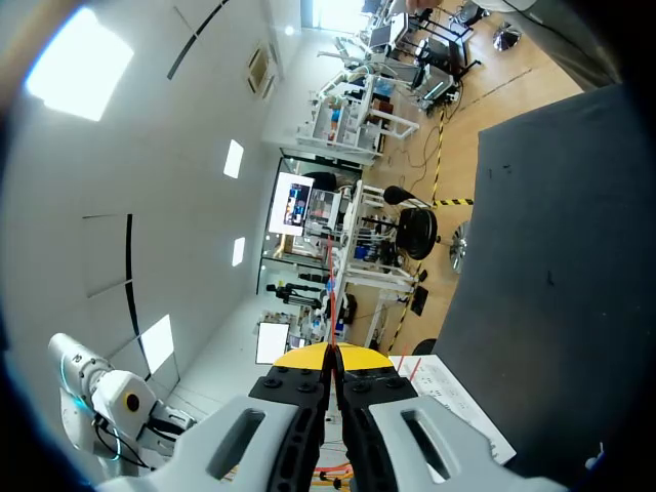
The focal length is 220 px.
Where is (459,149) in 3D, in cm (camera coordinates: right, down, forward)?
(107.6, -86.7, 146.6)

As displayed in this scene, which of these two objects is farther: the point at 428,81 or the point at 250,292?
the point at 250,292

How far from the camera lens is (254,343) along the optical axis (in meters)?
3.744

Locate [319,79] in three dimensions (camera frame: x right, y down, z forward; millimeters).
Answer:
(-317, -3838, 3716)

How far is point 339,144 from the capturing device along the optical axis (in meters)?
3.926

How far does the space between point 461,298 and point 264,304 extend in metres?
5.738

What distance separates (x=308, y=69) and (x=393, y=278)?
487.3 cm

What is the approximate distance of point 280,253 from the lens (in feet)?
18.927

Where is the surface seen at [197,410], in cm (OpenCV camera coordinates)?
(-176.6, 207.0, 179.9)

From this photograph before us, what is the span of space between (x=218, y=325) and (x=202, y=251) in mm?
1886

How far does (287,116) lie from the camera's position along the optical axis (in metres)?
3.965

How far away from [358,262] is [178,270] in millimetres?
2262

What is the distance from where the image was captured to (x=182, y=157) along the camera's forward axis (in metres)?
1.793

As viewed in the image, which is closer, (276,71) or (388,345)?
(388,345)

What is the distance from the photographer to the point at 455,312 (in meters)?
0.346

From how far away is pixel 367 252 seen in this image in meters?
3.325

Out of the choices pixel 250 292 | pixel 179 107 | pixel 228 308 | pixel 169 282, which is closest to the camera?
pixel 179 107

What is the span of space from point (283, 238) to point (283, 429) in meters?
5.828

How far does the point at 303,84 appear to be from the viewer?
374.5 cm

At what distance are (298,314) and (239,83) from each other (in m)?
5.201

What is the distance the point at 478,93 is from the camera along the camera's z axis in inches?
44.25

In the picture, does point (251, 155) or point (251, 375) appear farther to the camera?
point (251, 155)

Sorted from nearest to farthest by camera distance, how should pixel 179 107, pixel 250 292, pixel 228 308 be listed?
pixel 179 107 < pixel 228 308 < pixel 250 292
